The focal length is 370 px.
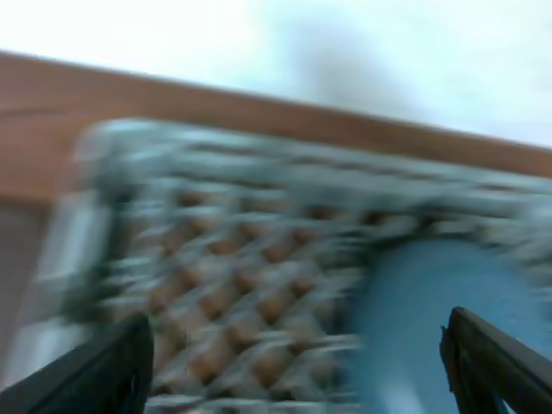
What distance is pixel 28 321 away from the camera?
13.34 inches

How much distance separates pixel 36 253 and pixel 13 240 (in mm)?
25

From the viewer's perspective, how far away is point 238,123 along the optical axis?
0.444 m

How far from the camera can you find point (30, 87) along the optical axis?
1.389 ft

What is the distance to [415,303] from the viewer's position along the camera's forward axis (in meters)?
0.302

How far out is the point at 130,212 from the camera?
362mm

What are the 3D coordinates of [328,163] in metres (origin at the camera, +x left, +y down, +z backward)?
(-0.048, -0.039, -0.340)

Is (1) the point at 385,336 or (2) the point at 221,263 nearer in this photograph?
(1) the point at 385,336

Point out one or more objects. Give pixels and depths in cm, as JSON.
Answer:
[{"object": "dish", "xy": [432, 311], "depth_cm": 29.6}]

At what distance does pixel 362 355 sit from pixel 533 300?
0.155m

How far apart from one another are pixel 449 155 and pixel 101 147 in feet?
1.272

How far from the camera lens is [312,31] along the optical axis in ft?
1.154

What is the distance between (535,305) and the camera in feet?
1.001

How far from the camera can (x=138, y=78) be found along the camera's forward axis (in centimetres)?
44.7

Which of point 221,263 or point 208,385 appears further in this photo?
point 221,263

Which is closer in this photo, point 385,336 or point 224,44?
point 385,336

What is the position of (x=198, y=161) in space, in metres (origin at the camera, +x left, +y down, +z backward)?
(0.070, -0.041, -0.342)

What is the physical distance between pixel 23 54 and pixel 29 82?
0.112ft
